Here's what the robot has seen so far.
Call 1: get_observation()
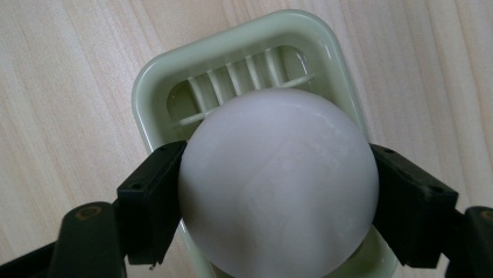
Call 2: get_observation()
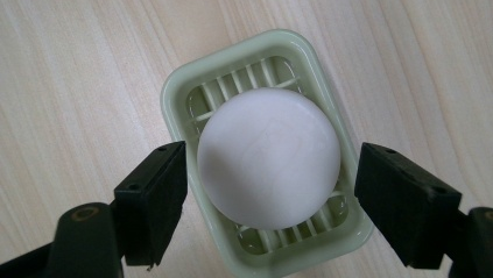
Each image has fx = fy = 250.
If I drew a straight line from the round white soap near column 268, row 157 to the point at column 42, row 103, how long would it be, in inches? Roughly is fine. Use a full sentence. A string stretched from the round white soap near column 268, row 157 to the point at column 42, row 103 would measure 6 inches.
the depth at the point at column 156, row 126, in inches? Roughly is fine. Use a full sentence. In this image, the depth of the point at column 156, row 126 is roughly 7 inches.
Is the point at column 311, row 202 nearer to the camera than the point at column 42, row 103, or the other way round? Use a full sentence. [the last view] Of the point at column 42, row 103 and the point at column 311, row 202, nearest the camera position is the point at column 311, row 202.
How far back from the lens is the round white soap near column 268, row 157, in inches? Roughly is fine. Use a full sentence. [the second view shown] From the lens, the round white soap near column 268, row 157 is about 4 inches away.
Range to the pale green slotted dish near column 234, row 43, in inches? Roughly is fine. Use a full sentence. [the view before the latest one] Along the camera's viewing axis, the pale green slotted dish near column 234, row 43 is 4 inches out.
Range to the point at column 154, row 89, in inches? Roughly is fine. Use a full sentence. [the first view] Relative to the camera, the point at column 154, row 89 sits at a depth of 4 inches.
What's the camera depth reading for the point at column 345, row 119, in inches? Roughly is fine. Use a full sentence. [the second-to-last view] Along the camera's viewing axis, the point at column 345, row 119 is 3 inches out.
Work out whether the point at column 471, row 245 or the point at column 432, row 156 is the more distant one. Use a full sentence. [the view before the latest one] Between the point at column 432, row 156 and the point at column 471, row 245, the one that lies farther from the camera is the point at column 432, row 156.
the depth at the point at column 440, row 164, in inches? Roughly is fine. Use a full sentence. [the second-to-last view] The scene depth at the point at column 440, row 164 is 5 inches.
